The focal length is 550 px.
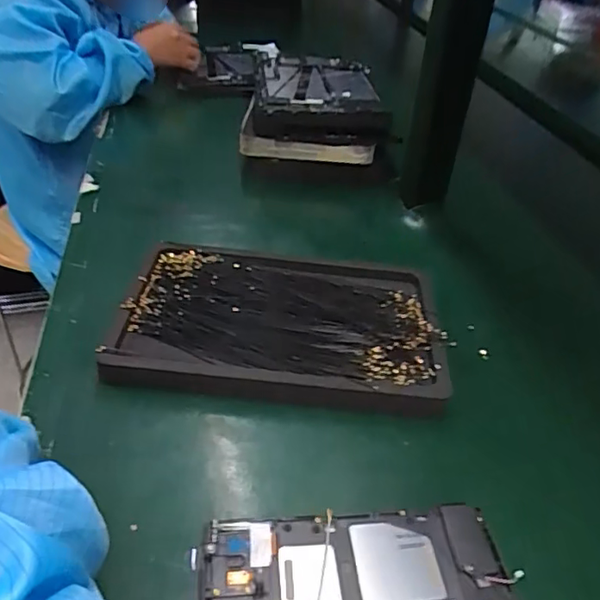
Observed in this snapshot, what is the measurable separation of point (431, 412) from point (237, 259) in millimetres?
213

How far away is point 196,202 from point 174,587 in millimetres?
410

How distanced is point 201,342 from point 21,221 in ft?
2.661

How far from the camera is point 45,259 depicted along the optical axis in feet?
3.500

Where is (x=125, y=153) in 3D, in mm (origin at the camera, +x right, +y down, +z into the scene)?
(-247, -208, 782)

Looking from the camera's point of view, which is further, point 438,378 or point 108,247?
point 108,247

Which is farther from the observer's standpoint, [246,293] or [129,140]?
[129,140]

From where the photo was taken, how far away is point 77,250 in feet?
1.699

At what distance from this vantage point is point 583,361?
0.426m

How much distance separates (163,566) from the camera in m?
0.299

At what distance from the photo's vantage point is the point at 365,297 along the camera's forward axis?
462mm

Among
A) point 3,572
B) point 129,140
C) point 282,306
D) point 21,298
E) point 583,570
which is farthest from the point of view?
point 21,298

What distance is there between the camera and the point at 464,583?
0.274m

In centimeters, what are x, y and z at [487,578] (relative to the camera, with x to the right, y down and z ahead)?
(9.3, 13.9, 27.6)

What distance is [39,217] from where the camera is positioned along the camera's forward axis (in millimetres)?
1010

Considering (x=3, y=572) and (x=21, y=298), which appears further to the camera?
(x=21, y=298)

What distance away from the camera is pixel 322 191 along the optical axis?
25.37 inches

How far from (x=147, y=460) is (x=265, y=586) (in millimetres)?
118

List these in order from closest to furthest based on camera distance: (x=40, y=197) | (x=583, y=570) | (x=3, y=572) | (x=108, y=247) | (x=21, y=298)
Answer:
(x=3, y=572) < (x=583, y=570) < (x=108, y=247) < (x=40, y=197) < (x=21, y=298)

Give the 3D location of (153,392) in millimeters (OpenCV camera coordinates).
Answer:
(-104, 65, 390)

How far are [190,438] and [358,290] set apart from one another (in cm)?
19.3

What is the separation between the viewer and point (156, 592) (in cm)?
28.8
